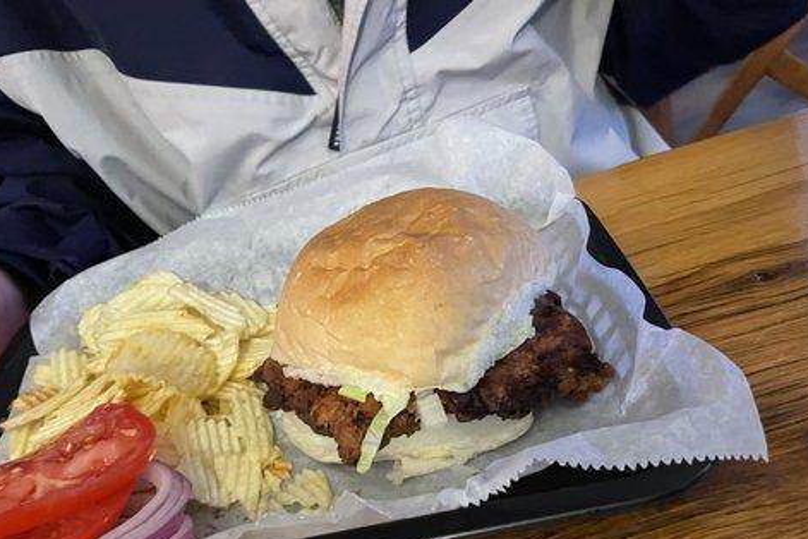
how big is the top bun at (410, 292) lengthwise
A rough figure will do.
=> 11 centimetres
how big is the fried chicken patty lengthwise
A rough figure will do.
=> 14 centimetres
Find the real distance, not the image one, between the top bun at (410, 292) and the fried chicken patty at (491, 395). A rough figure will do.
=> 5 centimetres
